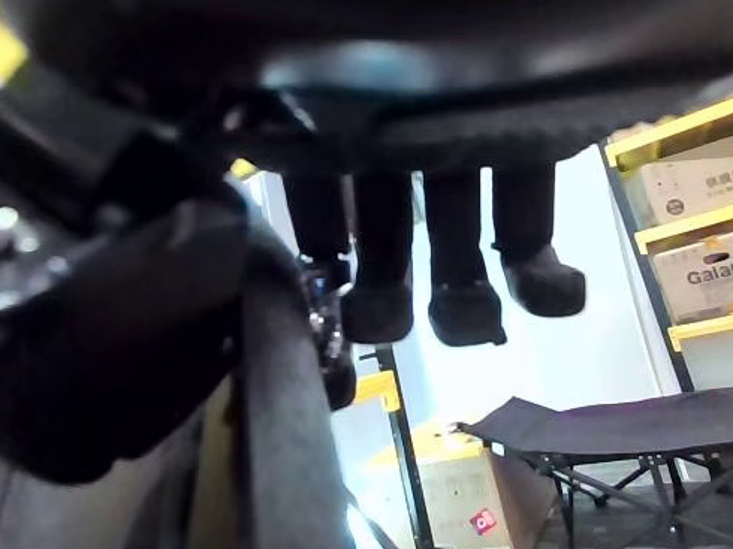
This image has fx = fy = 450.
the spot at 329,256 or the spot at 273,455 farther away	the spot at 329,256
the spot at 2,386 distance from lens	51 millimeters
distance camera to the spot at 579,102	54 millimeters
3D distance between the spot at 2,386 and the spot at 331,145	47 millimeters
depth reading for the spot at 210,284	61 millimeters
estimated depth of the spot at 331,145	62 millimeters
